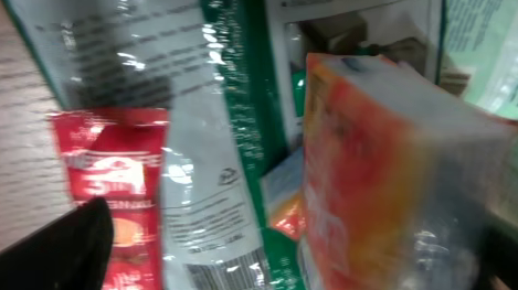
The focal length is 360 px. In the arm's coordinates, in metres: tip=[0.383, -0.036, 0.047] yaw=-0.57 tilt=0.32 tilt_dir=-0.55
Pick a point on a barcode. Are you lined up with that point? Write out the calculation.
Barcode: at (234, 278)
Spot straight below the gripper: (233, 146)
Error right in the picture ≈ -0.001 m
Error up in the picture ≈ -0.074 m
Picture right, in the arm's axes = (cos(yaw), sin(yaw)) = (cos(-0.57), sin(-0.57)) = (0.842, -0.540)
Picture up, in the arm's axes = (-sin(yaw), cos(yaw)) = (0.540, 0.842)
Move = error right × picture right + error up × picture up = -0.001 × (0.842, -0.540) + (-0.074) × (0.540, 0.842) = (-0.041, -0.062) m
Target = tip + move = (0.383, -0.036) + (-0.041, -0.062) = (0.342, -0.098) m
Distance to move = √((-0.041)² + (-0.062)²) = 0.074 m
Lined up (within 0.02 m)? 0.074 ≥ 0.02, so no
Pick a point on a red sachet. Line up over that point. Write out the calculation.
Red sachet: at (109, 138)
Spot straight below the gripper: (233, 146)
Error right in the picture ≈ -0.040 m
Error up in the picture ≈ 0.014 m
Picture right, in the arm's axes = (cos(yaw), sin(yaw)) = (cos(-0.57), sin(-0.57)) = (0.842, -0.540)
Picture up, in the arm's axes = (-sin(yaw), cos(yaw)) = (0.540, 0.842)
Move = error right × picture right + error up × picture up = -0.040 × (0.842, -0.540) + 0.014 × (0.540, 0.842) = (-0.026, 0.033) m
Target = tip + move = (0.383, -0.036) + (-0.026, 0.033) = (0.357, -0.003) m
Distance to move = √((-0.026)² + 0.033²) = 0.042 m
Lined up to begin with (within 0.02 m)? 0.042 ≥ 0.02, so no
